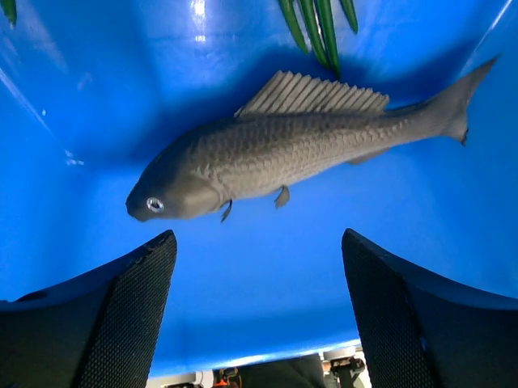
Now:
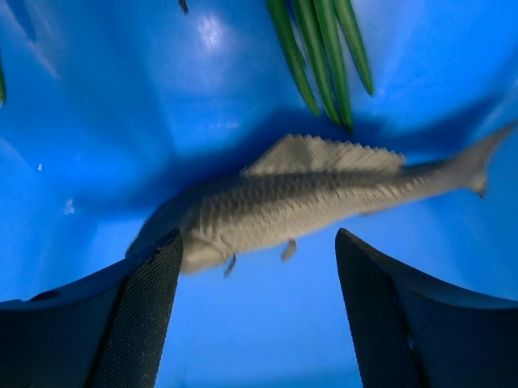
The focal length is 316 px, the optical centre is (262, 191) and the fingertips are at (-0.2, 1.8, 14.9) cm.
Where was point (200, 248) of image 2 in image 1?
[198, 188]
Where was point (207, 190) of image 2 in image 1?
[204, 129]
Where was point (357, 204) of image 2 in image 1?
[346, 147]
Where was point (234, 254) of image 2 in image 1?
[230, 198]
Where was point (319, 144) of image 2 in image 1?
[309, 83]
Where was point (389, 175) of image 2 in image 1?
[375, 115]
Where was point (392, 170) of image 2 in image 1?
[378, 111]
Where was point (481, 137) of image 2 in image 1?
[460, 77]
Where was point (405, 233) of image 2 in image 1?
[391, 181]
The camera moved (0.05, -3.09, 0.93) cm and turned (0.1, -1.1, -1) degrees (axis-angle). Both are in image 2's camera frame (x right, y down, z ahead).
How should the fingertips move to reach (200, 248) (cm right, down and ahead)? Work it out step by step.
In image 1: (198, 188)
Lens distortion: small
Corrected for the turn = (198, 188) rotated by (-0.1, 1.1, 1) degrees = (204, 188)
Parallax in y = 188 − 248 = -60 px
Pixels from centre = 188 − 191 = -3 px
Depth = (focal length × move down − pixels from centre × move ahead) / parallax = (316 × (-3.09) − (-3) × 0.93) / (-60) = (-976.44 − (-2.79)) / (-60) = -973.65 / (-60) = 16.2 cm
Right of the camera = (x − centre x) × depth / focal length = (200 − 262) × 16.2 / 316 = -3.2 cm
Down from the camera = (y − centre y) × depth / focal length = (248 − 191) × 16.2 / 316 = 2.9 cm
From the fingertips = (right, down, depth) − fingertips = (-3.2, 2.9, 16.2) − (-0.2, 1.8, 14.9) = (-3.0, 1.1, 1.3) cm
Between the fingers? maybe
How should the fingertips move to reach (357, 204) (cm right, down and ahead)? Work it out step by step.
In image 1: (346, 147)
Lens distortion: small
Corrected for the turn = (346, 147) rotated by (-0.1, 1.1, 1) degrees = (353, 149)
Parallax in y = 149 − 204 = -55 px
Pixels from centre = 149 − 191 = -42 px
Depth = (focal length × move down − pixels from centre × move ahead) / parallax = (316 × (-3.09) − (-42) × 0.93) / (-55) = (-976.44 − (-39.06)) / (-55) = -937.38 / (-55) = 17.0 cm
Right of the camera = (x − centre x) × depth / focal length = (357 − 262) × 17.0 / 316 = 5.1 cm
Down from the camera = (y − centre y) × depth / focal length = (204 − 191) × 17.0 / 316 = 0.7 cm
From the fingertips = (right, down, depth) − fingertips = (5.1, 0.7, 17.0) − (-0.2, 1.8, 14.9) = (5.3, -1.1, 2.1) cm
Between the fingers? no
